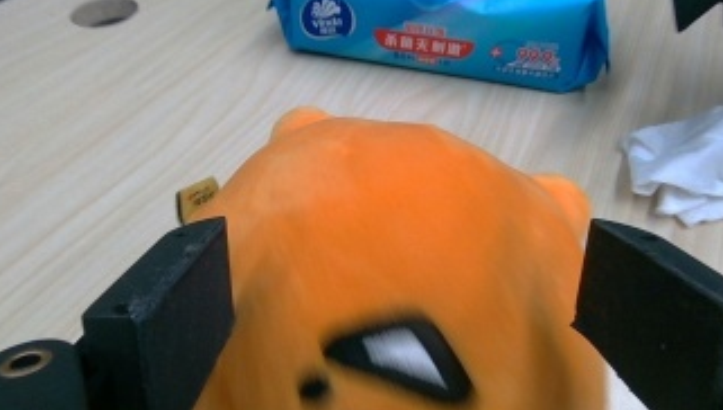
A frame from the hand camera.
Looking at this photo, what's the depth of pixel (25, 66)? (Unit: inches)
Somewhere near 12.8 inches.
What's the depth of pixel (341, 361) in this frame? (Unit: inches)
About 3.7 inches.
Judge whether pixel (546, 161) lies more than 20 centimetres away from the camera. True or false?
True.
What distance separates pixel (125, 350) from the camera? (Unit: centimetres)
I'd estimate 6.2 centimetres.
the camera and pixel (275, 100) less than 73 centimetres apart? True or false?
True.
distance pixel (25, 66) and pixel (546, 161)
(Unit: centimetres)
Estimated: 33.9 centimetres.
